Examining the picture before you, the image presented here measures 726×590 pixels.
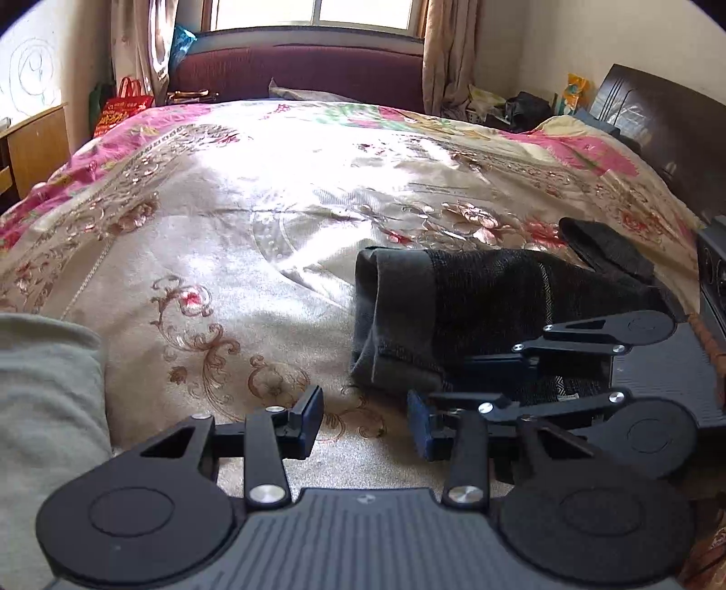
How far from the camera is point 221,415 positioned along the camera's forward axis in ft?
0.59

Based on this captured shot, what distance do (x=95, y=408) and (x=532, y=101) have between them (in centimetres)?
207.4

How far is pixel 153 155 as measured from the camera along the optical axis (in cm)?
49.8

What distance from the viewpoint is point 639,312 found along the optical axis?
0.506ft

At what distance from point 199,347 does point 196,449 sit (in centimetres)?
14.7

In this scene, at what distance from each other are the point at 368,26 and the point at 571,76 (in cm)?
130.6

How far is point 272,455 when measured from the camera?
75mm

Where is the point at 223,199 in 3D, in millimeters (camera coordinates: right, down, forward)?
(-162, -132, 343)

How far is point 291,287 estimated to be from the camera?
0.848ft

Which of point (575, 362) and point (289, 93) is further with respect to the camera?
point (289, 93)

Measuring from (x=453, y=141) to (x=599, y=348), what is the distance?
31.46 inches

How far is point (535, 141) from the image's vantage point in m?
1.03

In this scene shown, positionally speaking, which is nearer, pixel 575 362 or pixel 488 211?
pixel 575 362

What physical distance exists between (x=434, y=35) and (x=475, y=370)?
2234 mm

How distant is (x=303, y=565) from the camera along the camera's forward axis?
0.140 ft

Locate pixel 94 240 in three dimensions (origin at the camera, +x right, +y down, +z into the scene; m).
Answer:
(-0.300, -0.083, 0.278)

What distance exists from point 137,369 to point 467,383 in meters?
0.21

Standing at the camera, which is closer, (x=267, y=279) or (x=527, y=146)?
(x=267, y=279)

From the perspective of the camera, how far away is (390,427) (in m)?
0.19

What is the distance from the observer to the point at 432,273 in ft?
0.69

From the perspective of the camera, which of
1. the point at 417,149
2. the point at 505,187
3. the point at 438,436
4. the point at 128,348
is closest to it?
the point at 438,436

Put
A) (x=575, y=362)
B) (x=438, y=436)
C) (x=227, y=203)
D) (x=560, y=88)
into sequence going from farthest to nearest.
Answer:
(x=560, y=88)
(x=227, y=203)
(x=575, y=362)
(x=438, y=436)

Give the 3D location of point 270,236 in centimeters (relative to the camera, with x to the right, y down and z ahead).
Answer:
(-9.1, -7.6, 30.8)
